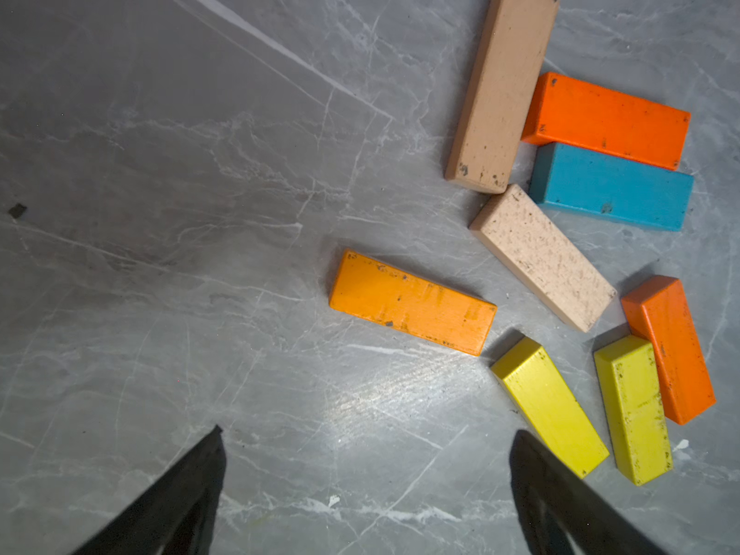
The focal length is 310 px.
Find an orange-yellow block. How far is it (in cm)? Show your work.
Location: (411, 302)
Edges: (335, 277), (487, 335)
Size in the image = √((487 - 335)² + (335 - 277)²) = 163 px
Physical size ≈ 8.6 cm
Depth = focal length × physical size / size in the image = 310 × 8.6 / 163 = 16.4 cm
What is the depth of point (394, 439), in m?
0.183
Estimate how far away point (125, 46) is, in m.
0.136
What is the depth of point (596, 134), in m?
0.160
